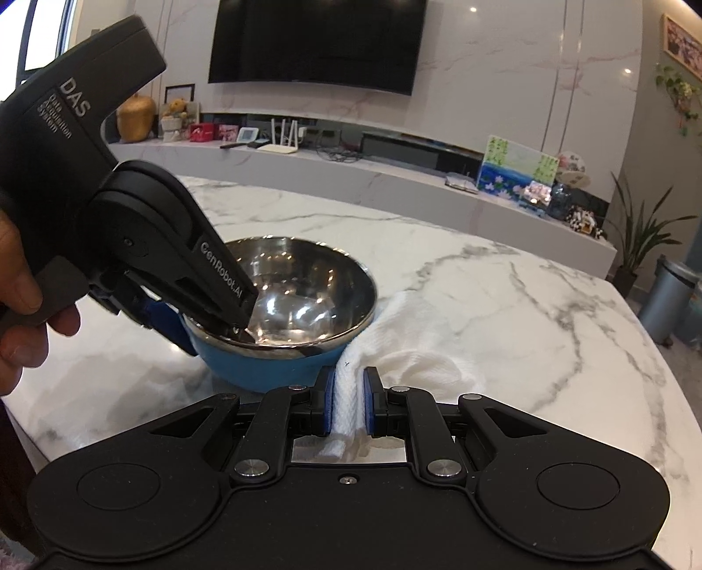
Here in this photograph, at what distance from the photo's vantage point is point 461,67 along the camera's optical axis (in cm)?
124.2

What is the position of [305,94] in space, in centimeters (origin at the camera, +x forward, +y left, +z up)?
(151.7, 23.1, 107.3)

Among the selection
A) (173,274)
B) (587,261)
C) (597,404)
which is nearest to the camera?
(173,274)

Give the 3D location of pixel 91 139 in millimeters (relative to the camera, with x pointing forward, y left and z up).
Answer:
(74, 84, 51)

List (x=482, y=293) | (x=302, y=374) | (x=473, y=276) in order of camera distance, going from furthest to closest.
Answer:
(x=473, y=276), (x=482, y=293), (x=302, y=374)

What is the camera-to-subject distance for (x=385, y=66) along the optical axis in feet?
4.181

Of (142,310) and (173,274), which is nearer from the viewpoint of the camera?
(173,274)

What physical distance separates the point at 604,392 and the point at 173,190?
0.376 metres

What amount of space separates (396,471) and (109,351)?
0.253 metres

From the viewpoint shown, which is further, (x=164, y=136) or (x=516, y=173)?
(x=164, y=136)

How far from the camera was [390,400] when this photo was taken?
0.329 ft

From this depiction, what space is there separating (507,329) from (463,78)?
1490 millimetres

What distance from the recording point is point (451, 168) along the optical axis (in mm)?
1549

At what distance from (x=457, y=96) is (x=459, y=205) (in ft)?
1.866

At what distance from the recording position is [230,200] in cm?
53.4

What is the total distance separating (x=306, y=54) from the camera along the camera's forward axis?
1330 millimetres

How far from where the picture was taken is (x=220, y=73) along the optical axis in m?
1.477

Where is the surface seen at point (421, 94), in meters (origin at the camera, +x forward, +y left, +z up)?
(1.370, -0.358, 0.980)

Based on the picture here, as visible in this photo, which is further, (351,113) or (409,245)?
(351,113)

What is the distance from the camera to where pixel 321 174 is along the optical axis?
4.822 ft

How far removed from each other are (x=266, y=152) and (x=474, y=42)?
1185mm

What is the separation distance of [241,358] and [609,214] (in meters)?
1.949

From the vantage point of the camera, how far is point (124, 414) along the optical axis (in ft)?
0.556
